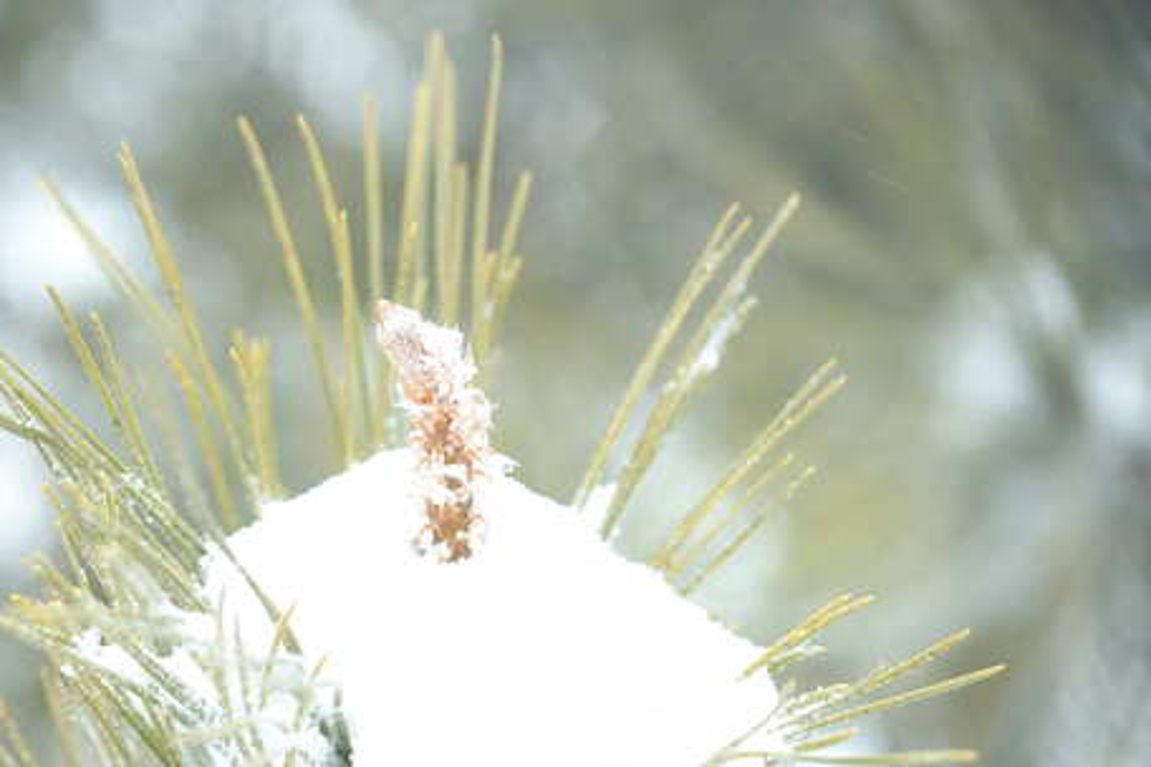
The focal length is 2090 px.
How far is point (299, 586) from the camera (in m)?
0.324
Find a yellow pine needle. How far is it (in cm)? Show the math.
Pixel: (296, 281)
Endpoints: (246, 119), (344, 447)
Apparent size = sqrt((344 - 246)**2 + (447 - 119)**2) = 342 px
True size ~ 5.5 cm
Distance from the camera = focal length * true size / apparent size = 2090 * 5.5 / 342 = 33.6 cm
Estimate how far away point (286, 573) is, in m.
0.325
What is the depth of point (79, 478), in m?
0.325
